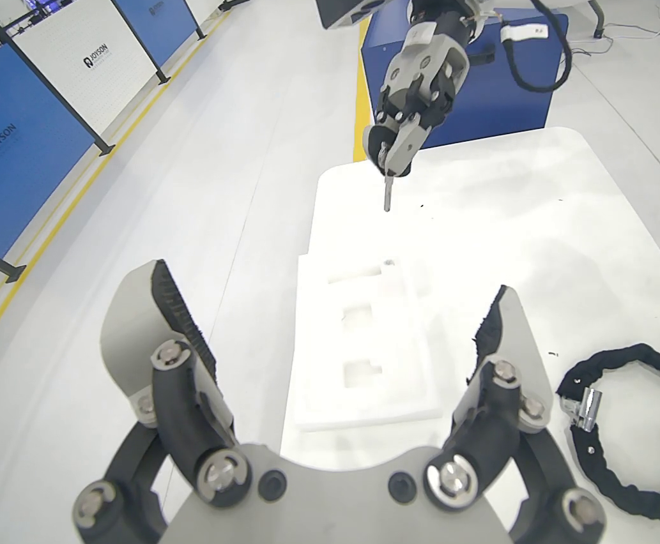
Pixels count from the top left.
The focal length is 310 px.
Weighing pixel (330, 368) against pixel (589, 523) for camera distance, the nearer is pixel (589, 523).
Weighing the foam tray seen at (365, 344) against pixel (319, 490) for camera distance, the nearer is pixel (319, 490).
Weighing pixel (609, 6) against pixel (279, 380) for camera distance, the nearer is pixel (279, 380).
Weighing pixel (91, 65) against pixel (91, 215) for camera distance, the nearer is pixel (91, 215).
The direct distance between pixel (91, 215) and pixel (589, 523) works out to 296 cm.
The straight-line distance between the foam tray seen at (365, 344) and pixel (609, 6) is 337 cm.
